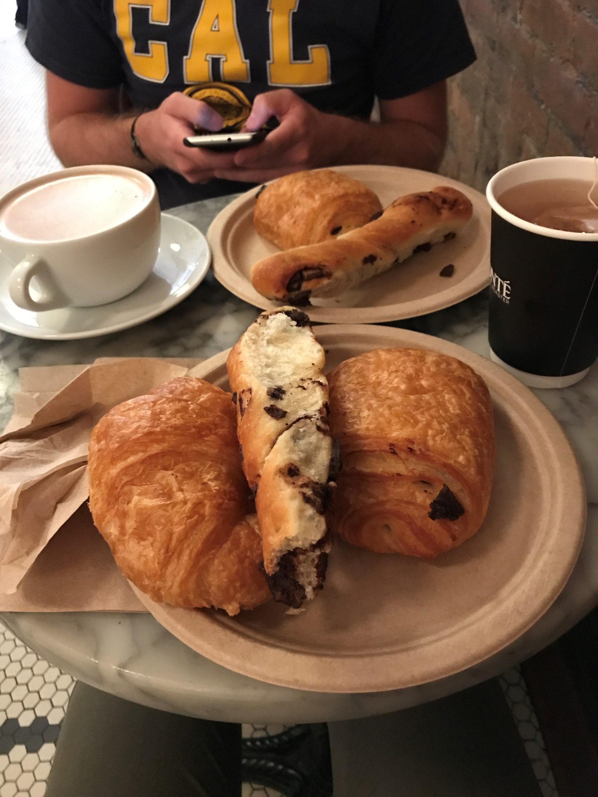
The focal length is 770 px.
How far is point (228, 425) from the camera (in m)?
0.438
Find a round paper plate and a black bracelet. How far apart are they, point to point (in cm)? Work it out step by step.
Round paper plate: pixel (405, 590), depth ~ 39.3 cm
Black bracelet: pixel (136, 141), depth ~ 82.6 cm
Offset in the image plane ~ 43.8 cm
Depth offset = 82.6 - 39.3 = 43.3 cm
Total distance = sqrt(offset in the image plane**2 + depth offset**2) = sqrt(43.8**2 + 43.3**2) = 61.6 cm
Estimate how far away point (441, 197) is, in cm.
62.7
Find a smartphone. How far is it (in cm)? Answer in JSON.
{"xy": [226, 140], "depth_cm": 69.5}
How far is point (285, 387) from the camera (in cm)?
43.1
